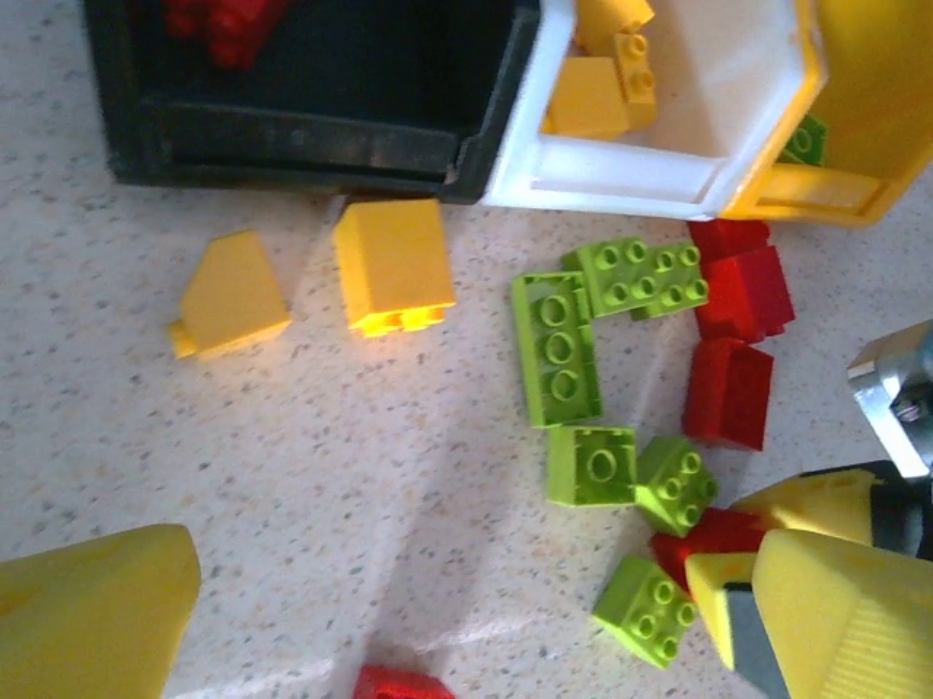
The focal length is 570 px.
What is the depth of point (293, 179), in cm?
18.2
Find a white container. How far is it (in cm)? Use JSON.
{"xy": [726, 57], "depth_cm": 24.0}
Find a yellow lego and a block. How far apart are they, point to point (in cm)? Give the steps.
Yellow lego: pixel (397, 283), depth ~ 19.1 cm
Block: pixel (235, 309), depth ~ 16.9 cm
Gap across the image ~ 4.7 cm
Depth gap = 19.1 - 16.9 = 2.2 cm
Total distance = sqrt(gap across the image**2 + depth gap**2) = sqrt(4.7**2 + 2.2**2) = 5.2 cm
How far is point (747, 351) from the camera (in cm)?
26.9
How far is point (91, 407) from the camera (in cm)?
17.7
